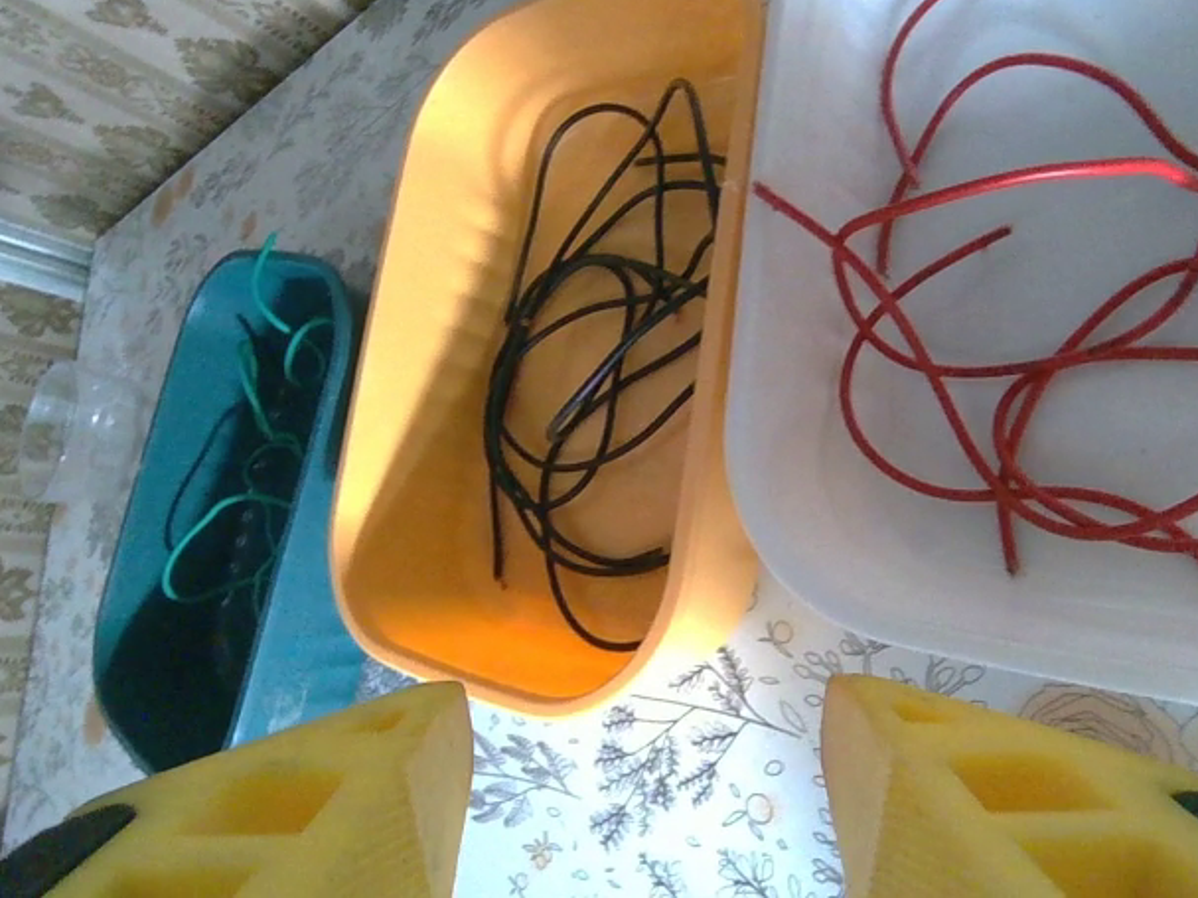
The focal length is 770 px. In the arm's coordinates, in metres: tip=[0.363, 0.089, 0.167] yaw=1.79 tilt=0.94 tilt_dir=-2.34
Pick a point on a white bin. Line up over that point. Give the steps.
White bin: at (869, 583)
Going straight down, the gripper lands at: (976, 680)
Gap right in the image ≈ -0.012 m
Gap up in the image ≈ 0.024 m
Image right, in the arm's axes = (cos(yaw), sin(yaw)) = (cos(1.79), sin(1.79)) = (-0.217, 0.976)
Image up, in the arm's axes = (-sin(yaw), cos(yaw)) = (-0.976, -0.217)
Move = gap right × image right + gap up × image up = -0.012 × (-0.217, 0.976) + 0.024 × (-0.976, -0.217) = (-0.021, -0.017) m
Goal = tip + move = (0.363, 0.089) + (-0.021, -0.017) = (0.342, 0.072) m
Distance to move = √((-0.021)² + (-0.017)²) = 0.027 m
Lined up before the move (within 0.02 m)? 0.027 ≥ 0.02, so no
